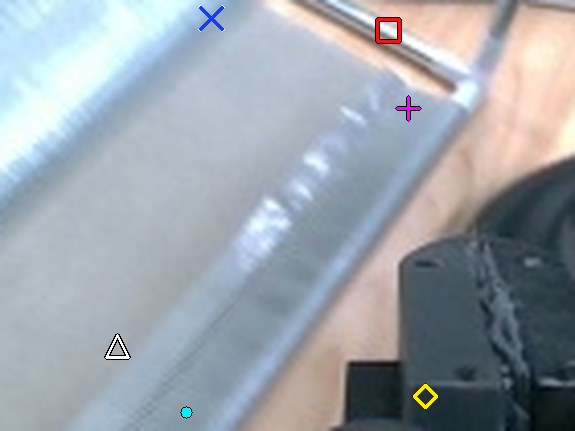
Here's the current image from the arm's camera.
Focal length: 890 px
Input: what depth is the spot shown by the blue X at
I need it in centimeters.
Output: 12.8 cm.
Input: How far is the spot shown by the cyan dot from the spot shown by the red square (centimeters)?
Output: 20.7 cm.
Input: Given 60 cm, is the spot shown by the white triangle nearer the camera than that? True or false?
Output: True.
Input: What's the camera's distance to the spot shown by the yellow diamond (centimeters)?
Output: 7.8 cm.
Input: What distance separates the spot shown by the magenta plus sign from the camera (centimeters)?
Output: 39.2 cm.
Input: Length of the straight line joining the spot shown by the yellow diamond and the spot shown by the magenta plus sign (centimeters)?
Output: 32.3 cm.
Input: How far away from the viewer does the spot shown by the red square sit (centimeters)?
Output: 41.4 cm.
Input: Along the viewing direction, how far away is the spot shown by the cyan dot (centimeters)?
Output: 29.3 cm.
